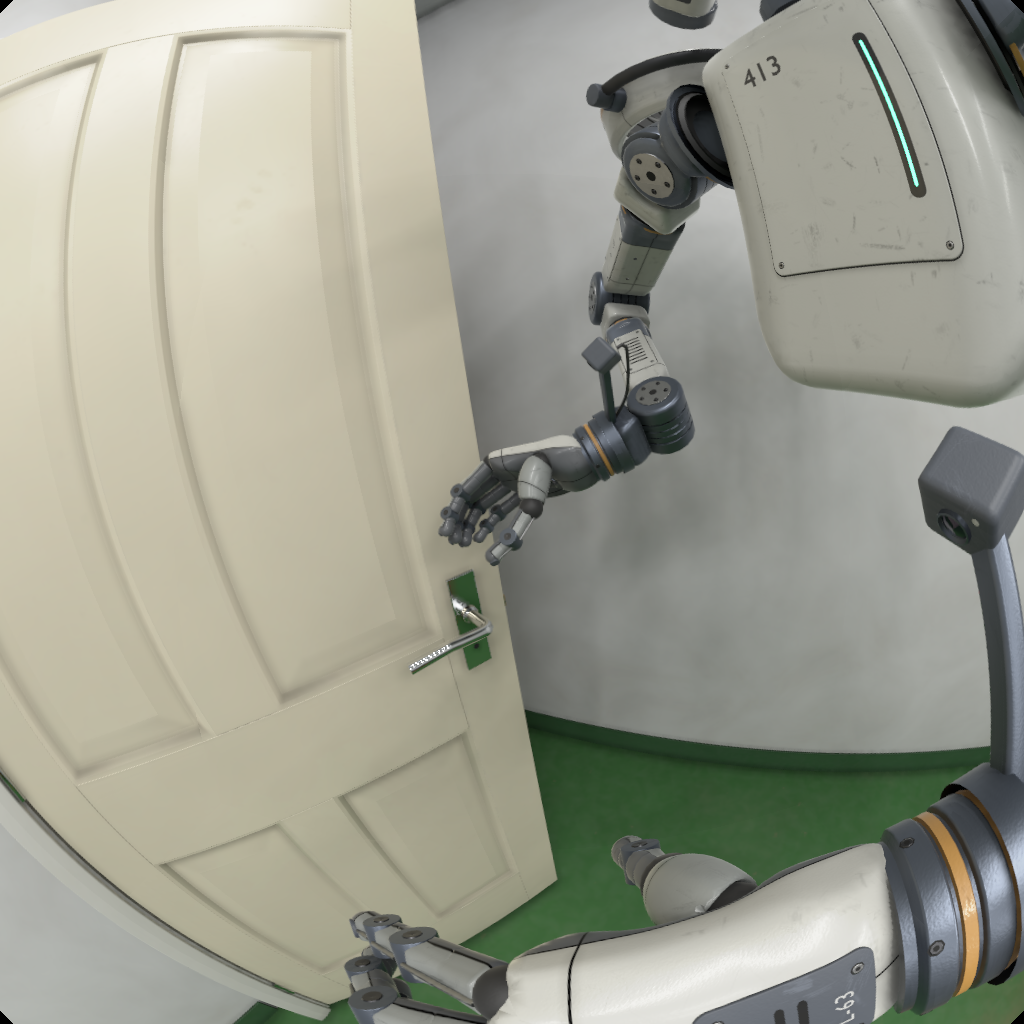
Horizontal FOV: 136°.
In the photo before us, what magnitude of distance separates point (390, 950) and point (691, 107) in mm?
524

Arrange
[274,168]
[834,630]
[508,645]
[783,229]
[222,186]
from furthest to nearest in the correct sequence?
[834,630] > [508,645] > [274,168] > [222,186] > [783,229]

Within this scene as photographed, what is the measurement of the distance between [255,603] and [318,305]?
32.9cm

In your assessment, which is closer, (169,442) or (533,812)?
(169,442)

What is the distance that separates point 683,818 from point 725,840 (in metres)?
0.163

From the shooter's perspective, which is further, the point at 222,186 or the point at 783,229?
the point at 222,186

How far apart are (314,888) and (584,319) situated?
51.82 inches

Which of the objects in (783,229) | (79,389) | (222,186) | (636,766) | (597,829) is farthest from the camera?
(636,766)

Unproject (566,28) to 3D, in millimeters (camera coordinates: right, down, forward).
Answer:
(148, -1309, 623)

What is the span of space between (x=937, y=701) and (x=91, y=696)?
188.4 cm

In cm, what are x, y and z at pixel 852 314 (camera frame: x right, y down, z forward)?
(19.2, -11.1, 17.1)

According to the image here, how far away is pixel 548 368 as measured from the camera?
1054 millimetres

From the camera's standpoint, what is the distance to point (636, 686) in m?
1.273

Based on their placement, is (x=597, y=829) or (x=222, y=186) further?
(x=597, y=829)

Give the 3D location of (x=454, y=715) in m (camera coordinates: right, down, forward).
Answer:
(-0.086, 0.304, 0.591)

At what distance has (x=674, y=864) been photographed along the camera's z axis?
3.44 inches

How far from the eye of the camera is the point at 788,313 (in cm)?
21.6

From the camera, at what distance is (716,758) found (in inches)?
47.75

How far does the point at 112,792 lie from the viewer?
28.6 centimetres

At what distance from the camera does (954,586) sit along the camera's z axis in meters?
0.688

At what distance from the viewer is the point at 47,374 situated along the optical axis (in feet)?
0.738

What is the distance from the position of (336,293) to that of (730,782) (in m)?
1.650

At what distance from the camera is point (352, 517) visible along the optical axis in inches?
18.09
